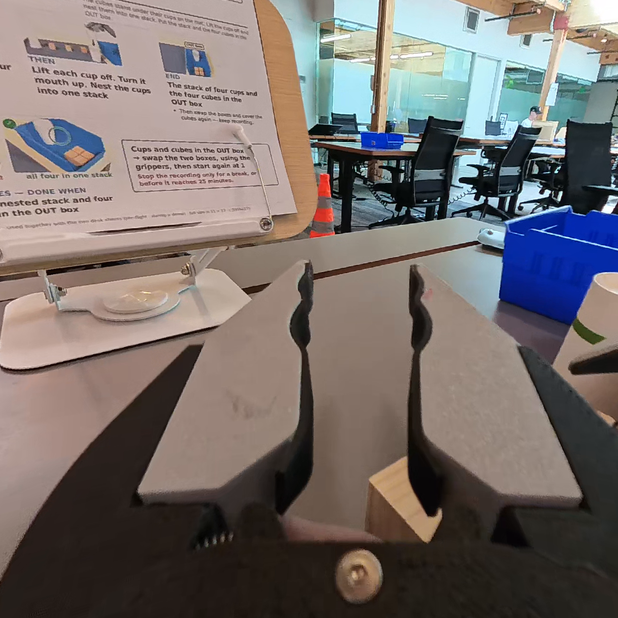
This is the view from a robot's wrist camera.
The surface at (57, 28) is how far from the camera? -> 0.305 m
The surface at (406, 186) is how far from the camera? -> 3.057 m
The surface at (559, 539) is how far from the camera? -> 0.053 m
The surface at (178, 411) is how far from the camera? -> 0.081 m
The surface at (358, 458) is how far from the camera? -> 0.263 m
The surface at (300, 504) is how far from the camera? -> 0.235 m
